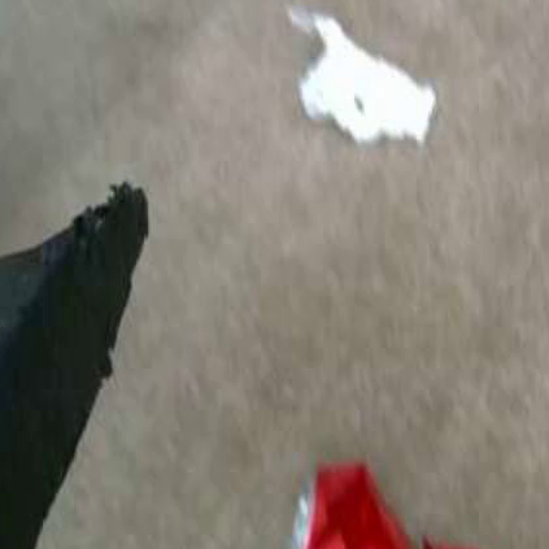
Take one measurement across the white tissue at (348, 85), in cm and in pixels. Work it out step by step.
Physical size ≈ 6.0 cm
Opposite edges: (325, 119), (370, 55)
Size in the image = √((370 - 325)² + (119 - 55)²) = 78 px
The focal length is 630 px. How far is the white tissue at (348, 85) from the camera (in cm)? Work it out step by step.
Distance = focal length × physical size / size in the image = 630 × 6.0 / 78 = 48.5 cm
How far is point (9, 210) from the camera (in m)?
0.494
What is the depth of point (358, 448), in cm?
38.4
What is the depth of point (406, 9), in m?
0.568
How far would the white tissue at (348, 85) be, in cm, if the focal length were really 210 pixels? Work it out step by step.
Distance = focal length × physical size / size in the image = 210 × 6.0 / 78 = 16.2 cm
